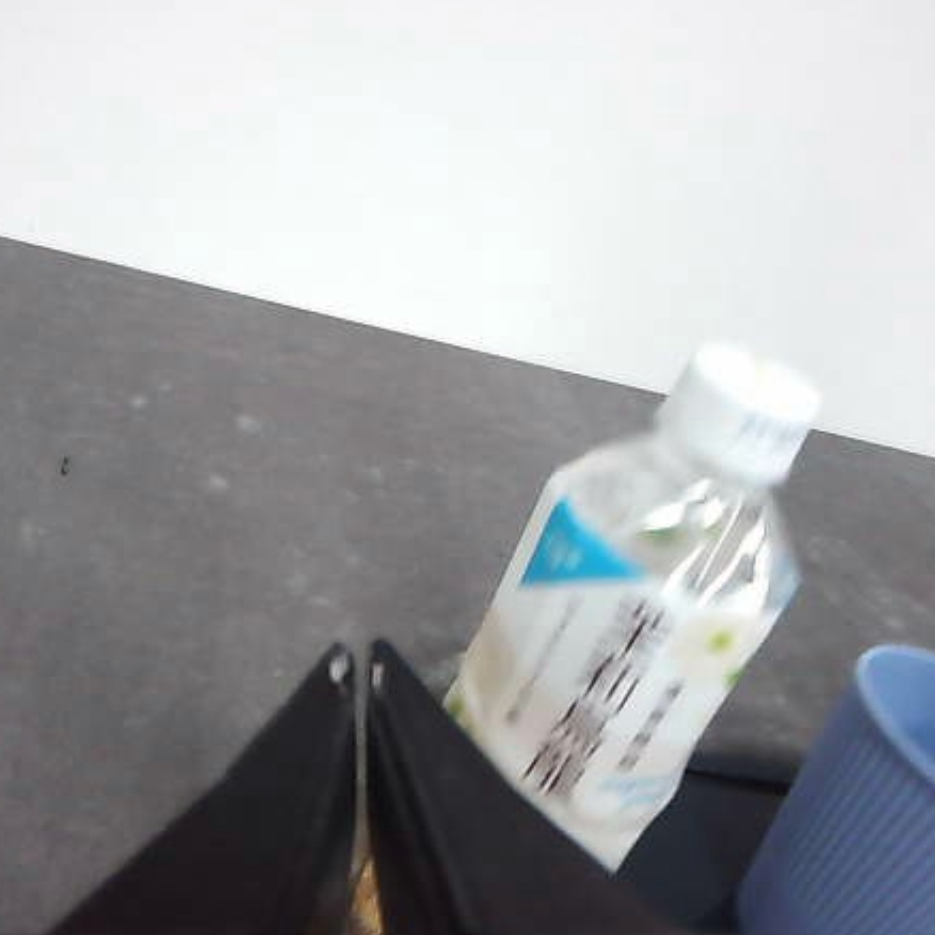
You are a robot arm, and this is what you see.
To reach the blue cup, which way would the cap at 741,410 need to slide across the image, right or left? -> Right.
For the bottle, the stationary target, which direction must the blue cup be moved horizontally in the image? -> Left.
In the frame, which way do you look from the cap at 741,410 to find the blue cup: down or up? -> Down.
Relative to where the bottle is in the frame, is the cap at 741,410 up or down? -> Up.
